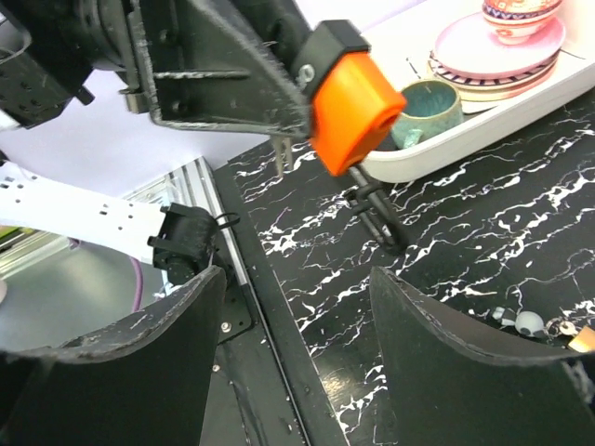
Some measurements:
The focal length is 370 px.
which one closer to camera, point (x=199, y=78) or point (x=546, y=62)?
point (x=199, y=78)
Under 200 cm from the camera, point (x=174, y=154)? (yes/no)
yes
Estimate the real-world distance between point (x=199, y=78) and point (x=174, y=154). Give it in centimetres.
61.1 cm
Point (x=570, y=211) — depth in centimetres?
46.2 cm
So how far away from us is point (x=296, y=358) in this picture in centimetres?
45.7 cm
